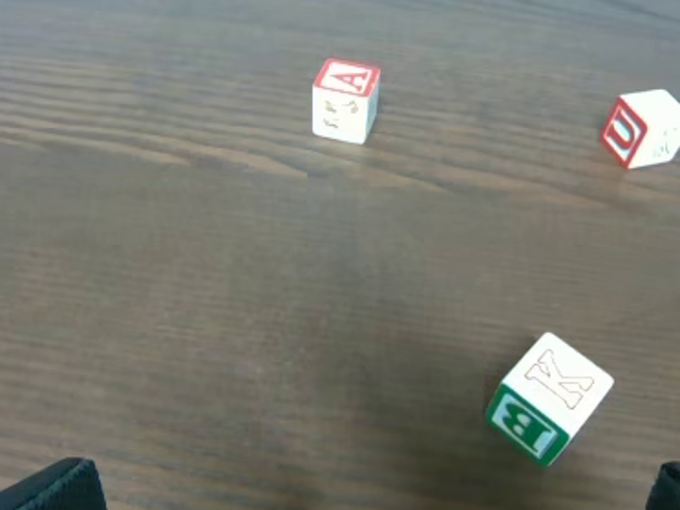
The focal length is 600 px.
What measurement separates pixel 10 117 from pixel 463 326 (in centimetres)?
26.5

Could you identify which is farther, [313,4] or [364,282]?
[313,4]

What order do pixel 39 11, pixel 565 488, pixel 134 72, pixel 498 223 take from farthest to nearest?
pixel 39 11 → pixel 134 72 → pixel 498 223 → pixel 565 488

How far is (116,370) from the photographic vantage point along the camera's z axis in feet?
0.77

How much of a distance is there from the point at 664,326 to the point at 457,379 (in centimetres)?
10.2

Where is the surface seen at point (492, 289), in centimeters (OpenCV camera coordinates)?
(7.0, 1.6, 26.6)

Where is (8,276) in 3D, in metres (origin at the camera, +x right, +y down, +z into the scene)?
(-0.142, 0.010, 0.261)

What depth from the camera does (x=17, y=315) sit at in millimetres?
248

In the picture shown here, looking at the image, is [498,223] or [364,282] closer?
[364,282]

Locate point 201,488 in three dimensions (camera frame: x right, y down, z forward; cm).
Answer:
(-4.8, 8.1, 20.4)

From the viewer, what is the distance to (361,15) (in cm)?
42.2

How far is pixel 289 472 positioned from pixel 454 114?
23.1 centimetres

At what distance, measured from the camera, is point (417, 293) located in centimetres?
26.3

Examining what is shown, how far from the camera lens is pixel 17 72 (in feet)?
1.18

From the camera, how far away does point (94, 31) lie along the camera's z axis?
391mm

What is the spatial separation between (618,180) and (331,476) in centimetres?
22.7

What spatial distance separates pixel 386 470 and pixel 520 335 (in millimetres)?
84

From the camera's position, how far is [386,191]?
1.002 feet

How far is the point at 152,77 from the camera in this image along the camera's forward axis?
362 millimetres

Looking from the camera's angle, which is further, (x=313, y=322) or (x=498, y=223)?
(x=498, y=223)

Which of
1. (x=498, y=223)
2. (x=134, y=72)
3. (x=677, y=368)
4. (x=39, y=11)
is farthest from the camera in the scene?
(x=39, y=11)

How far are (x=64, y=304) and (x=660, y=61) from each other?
402 millimetres

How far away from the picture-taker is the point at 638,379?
0.24 meters
